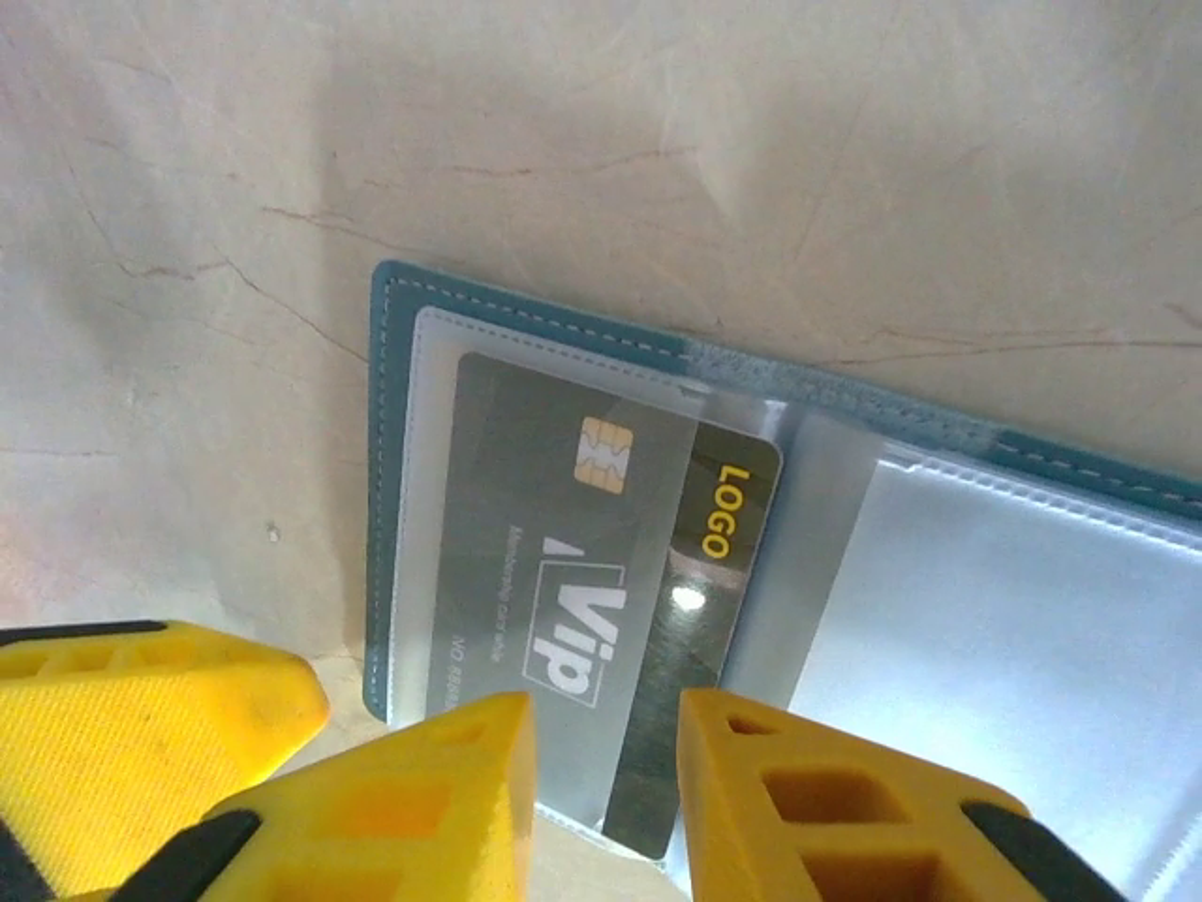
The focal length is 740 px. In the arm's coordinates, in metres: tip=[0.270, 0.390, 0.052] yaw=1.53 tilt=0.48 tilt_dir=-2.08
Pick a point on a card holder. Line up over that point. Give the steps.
Card holder: at (958, 581)
Going straight down, the gripper lands at: (677, 634)
Gap right in the image ~ 0.039 m
Gap up in the image ~ 0.016 m
Image right, in the arm's axes = (cos(yaw), sin(yaw)) = (cos(1.53), sin(1.53)) = (0.041, 0.999)
Image up, in the arm's axes = (-sin(yaw), cos(yaw)) = (-0.999, 0.041)
Move = gap right * image right + gap up * image up = 0.039 * (0.041, 0.999) + 0.016 * (-0.999, 0.041) = (-0.014, 0.040) m
Goal = tip + move = (0.270, 0.390) + (-0.014, 0.040) = (0.256, 0.430) m
Length of the move = sqrt((-0.014)**2 + 0.040**2) = 0.042 m
Already lined up (within 0.02 m)? 0.042 >= 0.02, so no
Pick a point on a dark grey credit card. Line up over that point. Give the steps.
Dark grey credit card: at (566, 512)
Going straight down, the gripper lands at: (677, 634)
Gap right in the image ~ -0.019 m
Gap up in the image ~ 0.018 m
Image right, in the arm's axes = (cos(yaw), sin(yaw)) = (cos(1.53), sin(1.53)) = (0.041, 0.999)
Image up, in the arm's axes = (-sin(yaw), cos(yaw)) = (-0.999, 0.041)
Move = gap right * image right + gap up * image up = -0.019 * (0.041, 0.999) + 0.018 * (-0.999, 0.041) = (-0.019, -0.018) m
Goal = tip + move = (0.270, 0.390) + (-0.019, -0.018) = (0.251, 0.372) m
Length of the move = sqrt((-0.019)**2 + (-0.018)**2) = 0.026 m
Already lined up (within 0.02 m)? 0.026 >= 0.02, so no
